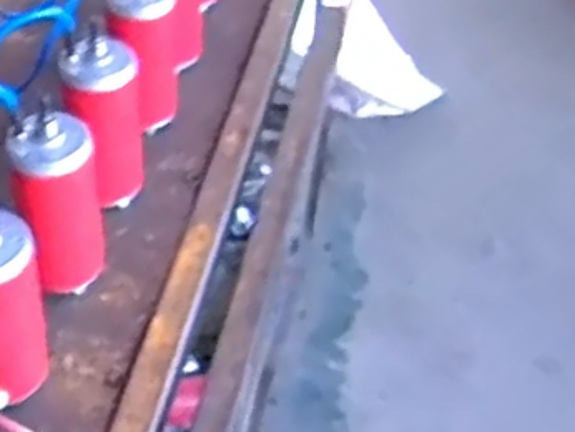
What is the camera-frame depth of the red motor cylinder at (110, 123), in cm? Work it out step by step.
Opposite edges: (91, 29), (114, 208)
Physical size across the line of sight ≈ 18.6 cm
Size in pixels = √((114 − 91)² + (208 − 29)²) = 180 px
Focal length ≈ 990 px
Distance from the camera = focal length × physical size ÷ size in pixels = 990 × 18.6 ÷ 180 = 102.3 cm
